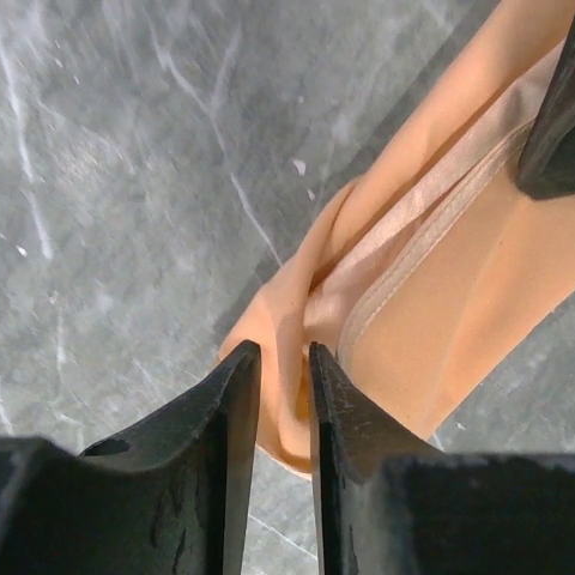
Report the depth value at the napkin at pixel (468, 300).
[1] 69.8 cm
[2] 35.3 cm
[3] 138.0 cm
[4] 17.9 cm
[4]
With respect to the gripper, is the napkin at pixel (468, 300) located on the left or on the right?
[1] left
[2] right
[2]
